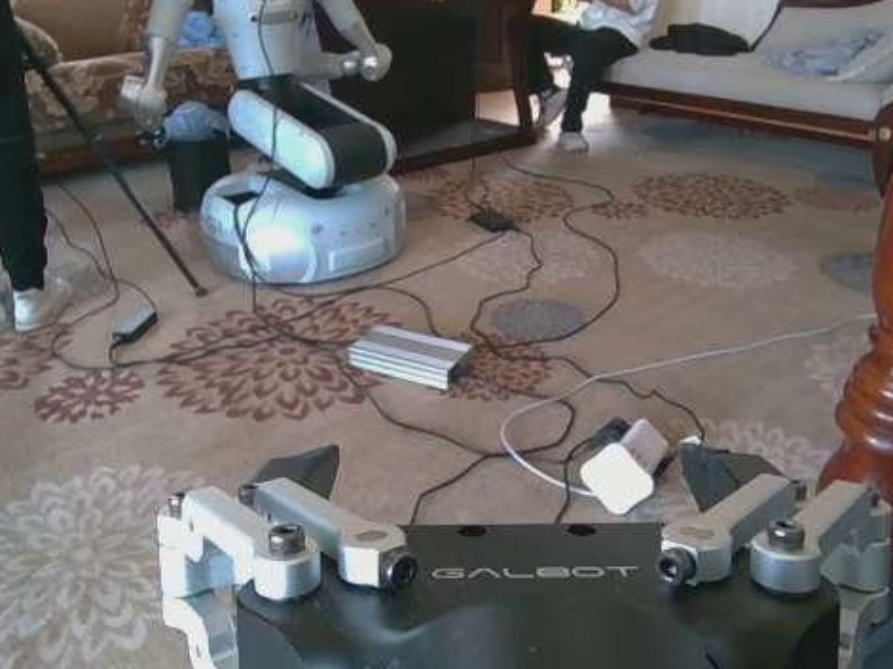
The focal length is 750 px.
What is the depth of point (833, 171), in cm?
315.1
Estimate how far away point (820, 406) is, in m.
1.543
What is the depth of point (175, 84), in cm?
299.8
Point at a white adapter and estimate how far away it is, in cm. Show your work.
Pixel: (622, 469)
Endpoints: (611, 443), (651, 493)
Size in the image = √((651 − 611)² + (493 − 443)²) = 64 px
True size ≈ 10.2 cm
Distance = focal length × true size ÷ size in the image = 750 × 10.2 ÷ 64 = 119.5 cm
